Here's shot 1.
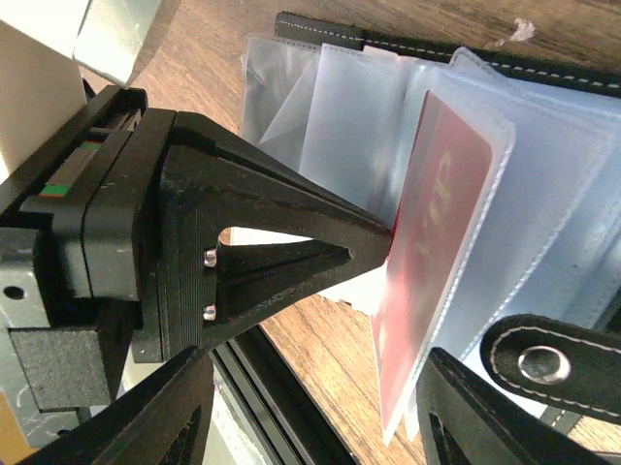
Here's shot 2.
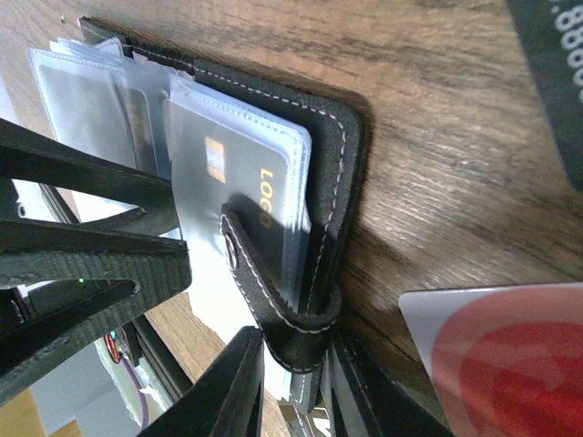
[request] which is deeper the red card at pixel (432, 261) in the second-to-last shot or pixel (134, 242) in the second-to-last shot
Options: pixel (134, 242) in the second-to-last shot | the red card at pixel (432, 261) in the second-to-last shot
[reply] the red card at pixel (432, 261) in the second-to-last shot
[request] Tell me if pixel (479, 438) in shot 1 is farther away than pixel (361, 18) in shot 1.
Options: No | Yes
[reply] No
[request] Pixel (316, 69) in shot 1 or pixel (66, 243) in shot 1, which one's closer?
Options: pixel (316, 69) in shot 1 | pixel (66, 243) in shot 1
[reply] pixel (66, 243) in shot 1
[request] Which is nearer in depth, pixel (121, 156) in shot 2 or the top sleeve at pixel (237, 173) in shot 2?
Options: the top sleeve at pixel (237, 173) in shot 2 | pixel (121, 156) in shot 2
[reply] the top sleeve at pixel (237, 173) in shot 2
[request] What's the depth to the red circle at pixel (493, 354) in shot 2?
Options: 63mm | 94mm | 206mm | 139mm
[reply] 63mm
